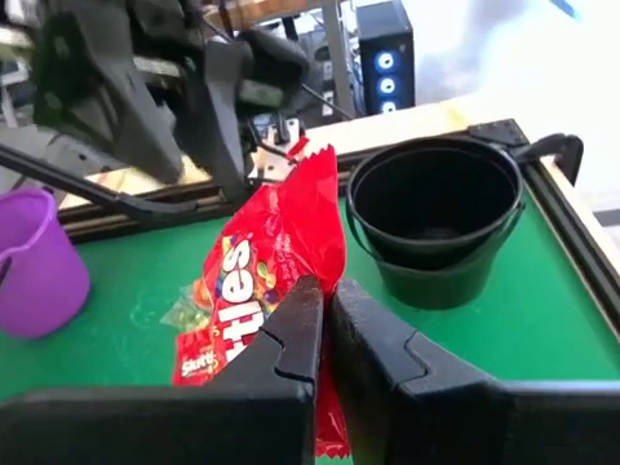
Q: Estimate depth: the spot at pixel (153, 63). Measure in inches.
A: Around 7.8in.
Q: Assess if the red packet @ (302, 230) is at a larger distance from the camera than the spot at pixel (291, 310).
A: Yes
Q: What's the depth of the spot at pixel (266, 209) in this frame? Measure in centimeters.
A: Roughly 12.4cm.
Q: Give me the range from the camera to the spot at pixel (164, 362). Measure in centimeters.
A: 44.4cm or so.
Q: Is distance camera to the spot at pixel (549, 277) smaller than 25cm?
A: No
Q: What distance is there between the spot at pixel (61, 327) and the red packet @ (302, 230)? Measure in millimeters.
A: 518mm or so.
